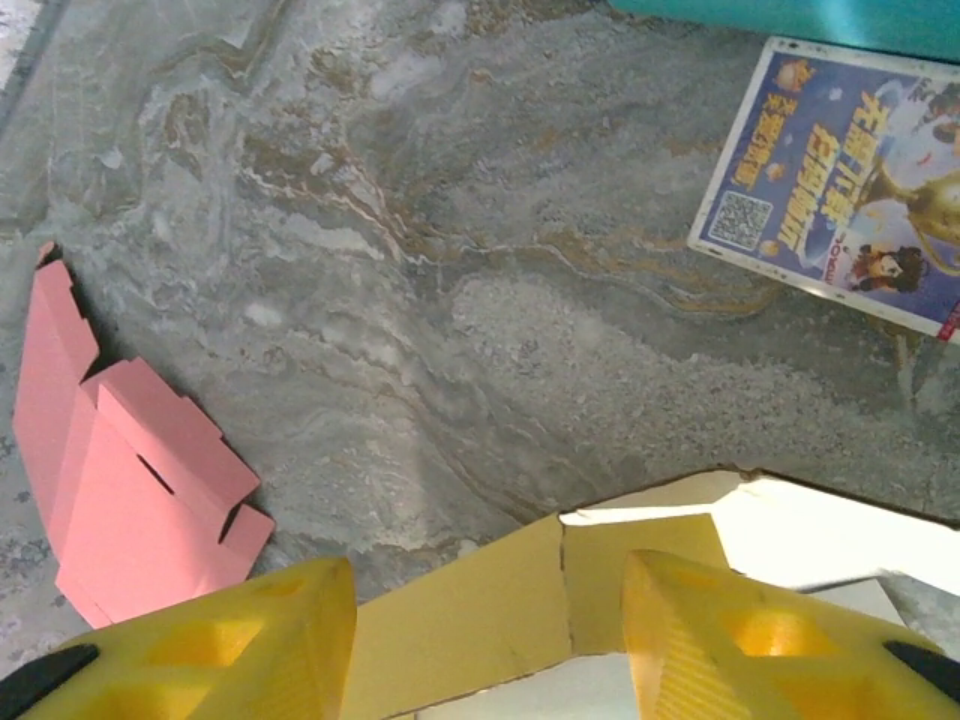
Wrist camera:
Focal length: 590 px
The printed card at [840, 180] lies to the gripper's right.
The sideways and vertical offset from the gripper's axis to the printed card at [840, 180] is 9.4 cm right and 5.0 cm up.
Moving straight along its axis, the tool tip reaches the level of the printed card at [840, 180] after 8.9 cm.
